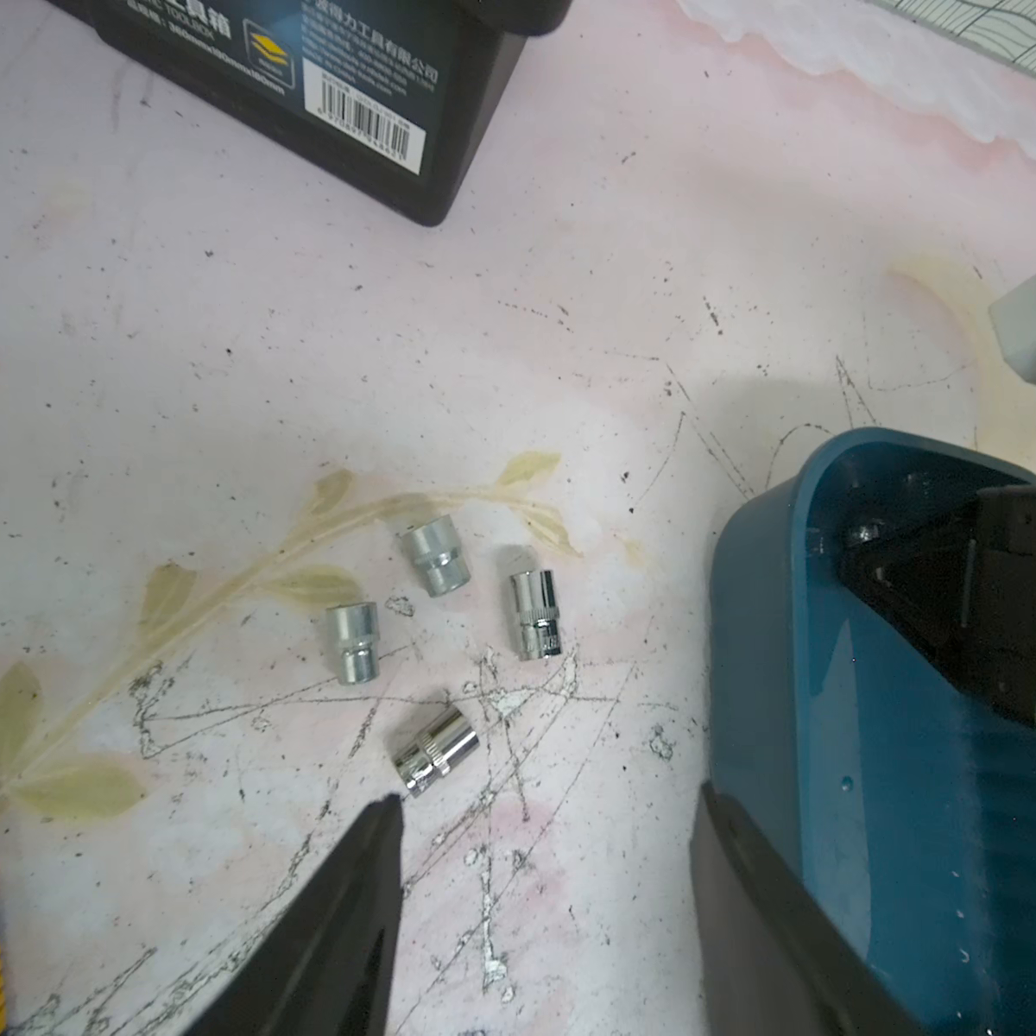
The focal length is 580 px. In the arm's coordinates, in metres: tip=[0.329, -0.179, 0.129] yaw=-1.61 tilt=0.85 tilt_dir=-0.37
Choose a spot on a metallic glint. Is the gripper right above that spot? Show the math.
Metallic glint: pixel (860, 534)
Where the gripper would land: (442, 774)
Offset right in the image ≈ 0.180 m
Offset up in the image ≈ 0.087 m
Image right, in the arm's axes = (cos(yaw), sin(yaw)) = (cos(-1.61), sin(-1.61)) = (-0.039, -0.999)
Image up, in the arm's axes = (-sin(yaw), cos(yaw)) = (0.999, -0.039)
Move = offset right × image right + offset up × image up = 0.180 × (-0.039, -0.999) + 0.087 × (0.999, -0.039) = (0.080, -0.183) m
New position = tip + move = (0.329, -0.179) + (0.080, -0.183) = (0.409, -0.362) m
Length of the move = √(0.080² + (-0.183)²) = 0.200 m
Lined up (within 0.02 m)? 0.200 ≥ 0.02, so no
